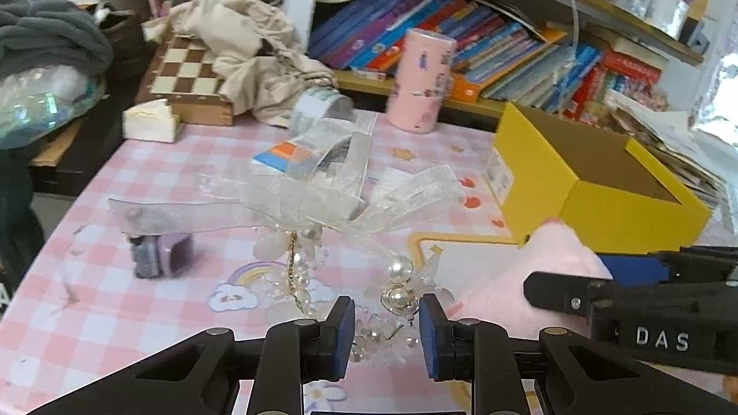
Question: After a left-right mirror of this image, would the pink plush toy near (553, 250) sit in the right or left half?
Answer: left

Question: Nudging the cardboard box near (616, 216) so it sits further from the image's vertical centre line means moving it which way, right or left?
Answer: right

